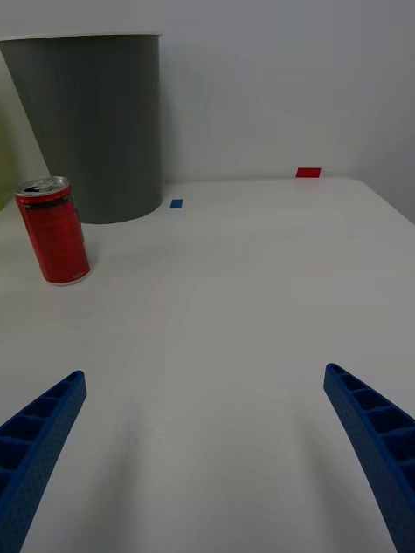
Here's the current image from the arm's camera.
> At which pixel can you see a can, and how far away, in cm?
<54, 229>, 33 cm
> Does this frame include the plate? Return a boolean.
False
> Give the 3D distance separating the spot at <33, 385> and the spot at <112, 438>. Report lengths in cm. Round it.
8
> Compute the norm of the vector from the spot at <194, 285> to the spot at <305, 507>. Report lengths in cm. Round it.
22
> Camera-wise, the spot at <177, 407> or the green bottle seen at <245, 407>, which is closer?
Can't see any green bottle
